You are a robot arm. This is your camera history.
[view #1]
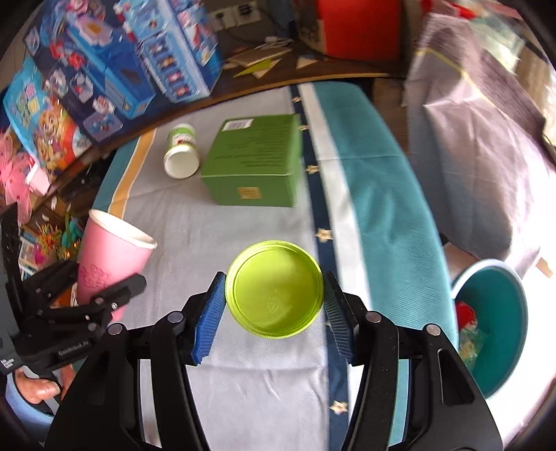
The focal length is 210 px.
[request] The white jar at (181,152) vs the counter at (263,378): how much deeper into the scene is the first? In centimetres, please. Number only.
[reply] 10.2
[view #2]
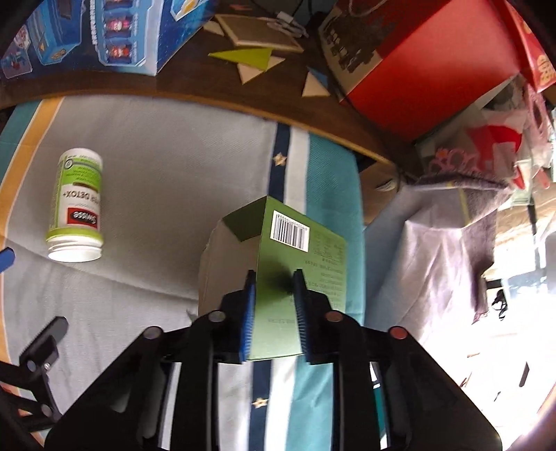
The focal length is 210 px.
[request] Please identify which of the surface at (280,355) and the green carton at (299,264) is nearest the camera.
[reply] surface at (280,355)
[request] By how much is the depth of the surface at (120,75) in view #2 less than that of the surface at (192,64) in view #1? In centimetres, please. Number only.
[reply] 14.7
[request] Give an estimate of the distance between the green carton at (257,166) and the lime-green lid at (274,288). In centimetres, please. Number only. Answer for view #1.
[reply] 12.4
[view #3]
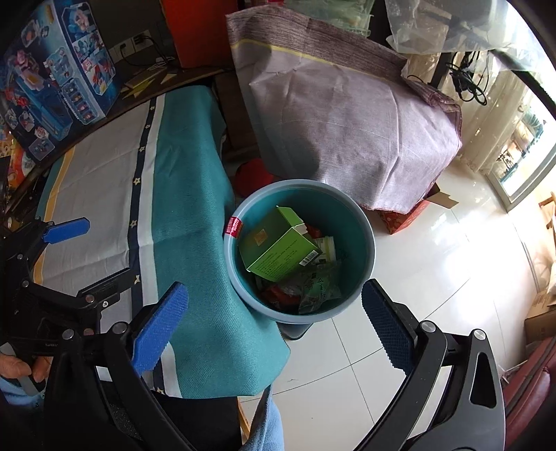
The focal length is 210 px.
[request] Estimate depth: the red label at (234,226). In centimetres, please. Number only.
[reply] 33.5
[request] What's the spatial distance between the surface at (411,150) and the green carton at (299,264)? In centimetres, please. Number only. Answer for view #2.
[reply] 39.7
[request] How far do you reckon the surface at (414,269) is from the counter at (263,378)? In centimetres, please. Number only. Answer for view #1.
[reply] 18.3
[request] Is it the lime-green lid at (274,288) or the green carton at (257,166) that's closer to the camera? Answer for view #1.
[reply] lime-green lid
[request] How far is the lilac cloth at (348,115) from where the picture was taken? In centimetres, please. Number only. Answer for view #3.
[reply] 36.9
